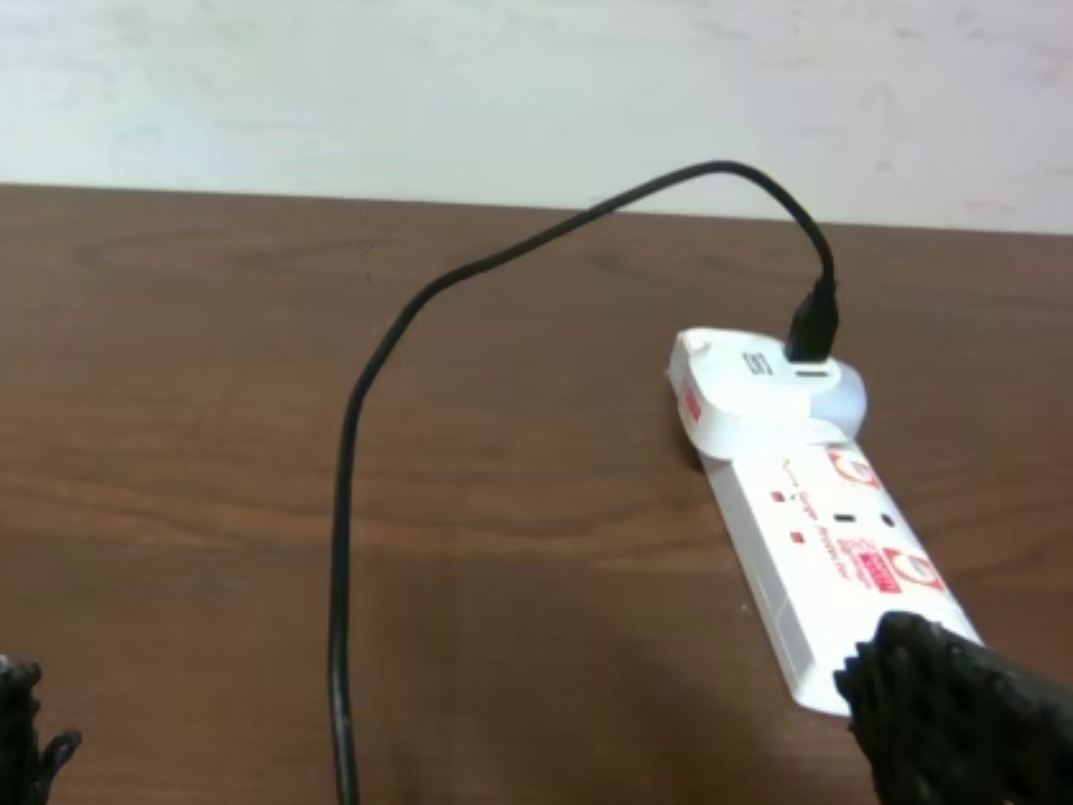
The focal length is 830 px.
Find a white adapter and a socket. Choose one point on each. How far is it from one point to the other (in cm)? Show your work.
White adapter: pixel (760, 375), depth ~ 33.4 cm
Socket: pixel (821, 531), depth ~ 29.2 cm
Difference across the image ~ 5.7 cm
Depth difference = 33.4 - 29.2 = 4.2 cm
Total distance = sqrt(difference across the image**2 + depth difference**2) = sqrt(5.7**2 + 4.2**2) = 7.1 cm
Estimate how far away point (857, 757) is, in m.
0.254
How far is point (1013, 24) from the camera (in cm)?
51.2
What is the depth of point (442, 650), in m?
0.285
